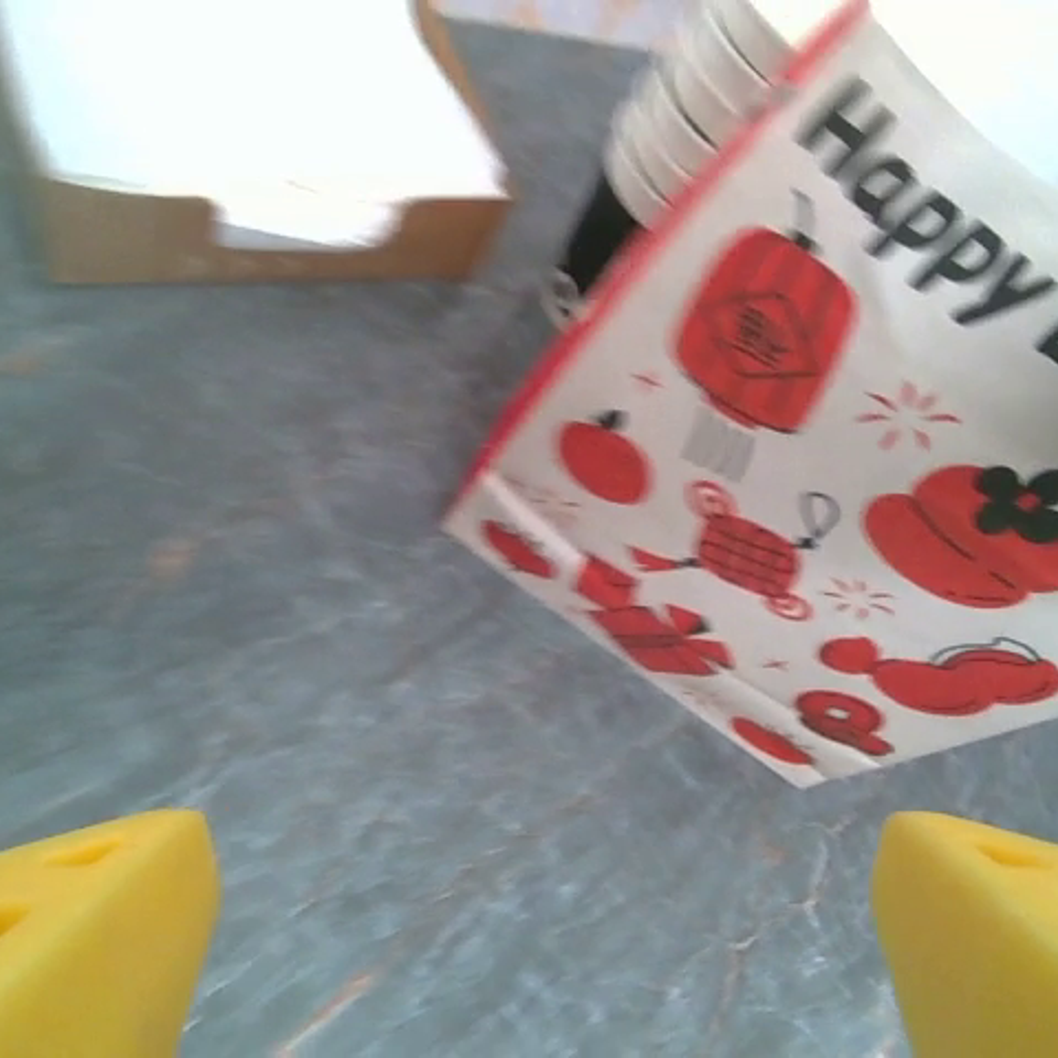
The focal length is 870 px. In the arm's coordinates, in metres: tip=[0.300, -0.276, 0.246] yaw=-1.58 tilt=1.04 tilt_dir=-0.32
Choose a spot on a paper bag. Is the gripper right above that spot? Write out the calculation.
Paper bag: at (878, 461)
Where the gripper would land: (212, 956)
Error right in the picture ~ 0.129 m
Error up in the picture ~ 0.118 m
Picture right, in the arm's axes = (cos(yaw), sin(yaw)) = (cos(-1.58), sin(-1.58)) = (-0.009, -1.000)
Picture up, in the arm's axes = (-sin(yaw), cos(yaw)) = (1.000, -0.009)
Move = error right * picture right + error up * picture up = 0.129 * (-0.009, -1.000) + 0.118 * (1.000, -0.009) = (0.117, -0.130) m
Target = tip + move = (0.300, -0.276) + (0.117, -0.130) = (0.417, -0.406) m
Distance to move = sqrt(0.117**2 + (-0.130)**2) = 0.175 m
Lined up (within 0.02 m)? 0.175 >= 0.02, so no
